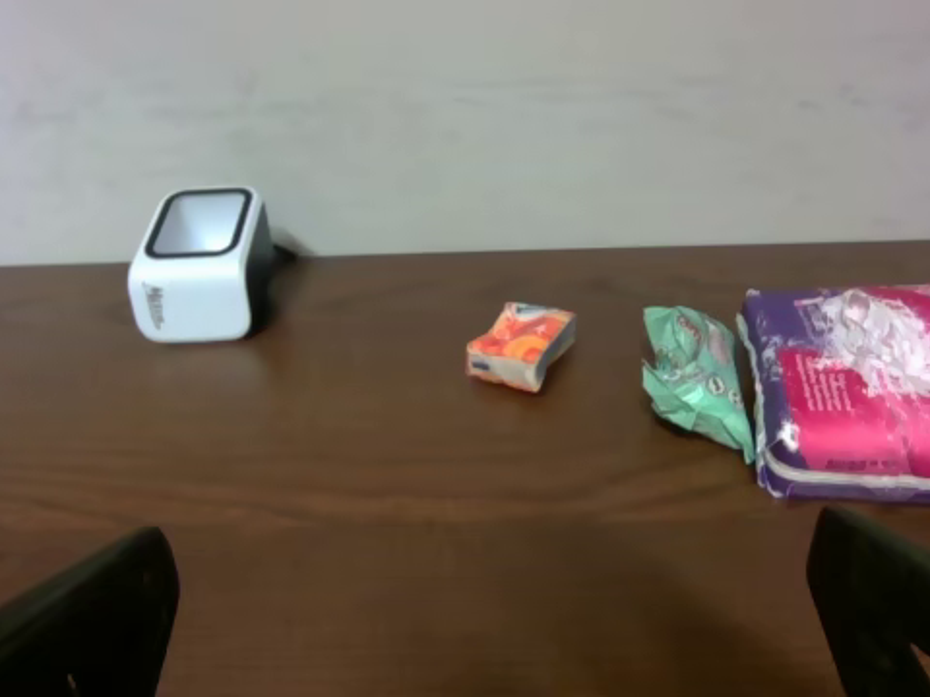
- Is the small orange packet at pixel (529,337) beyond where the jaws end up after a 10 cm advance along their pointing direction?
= yes
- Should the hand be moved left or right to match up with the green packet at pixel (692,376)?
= right
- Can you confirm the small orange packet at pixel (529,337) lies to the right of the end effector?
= yes
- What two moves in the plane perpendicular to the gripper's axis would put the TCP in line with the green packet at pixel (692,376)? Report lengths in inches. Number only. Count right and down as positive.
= (4.7, 3.7)
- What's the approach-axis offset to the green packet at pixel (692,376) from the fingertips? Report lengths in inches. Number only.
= 9.8
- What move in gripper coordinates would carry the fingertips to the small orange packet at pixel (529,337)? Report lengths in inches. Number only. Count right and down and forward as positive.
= (1.2, 3.8, 12.1)
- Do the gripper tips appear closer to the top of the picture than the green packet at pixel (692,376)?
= no
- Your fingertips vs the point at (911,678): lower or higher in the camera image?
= higher
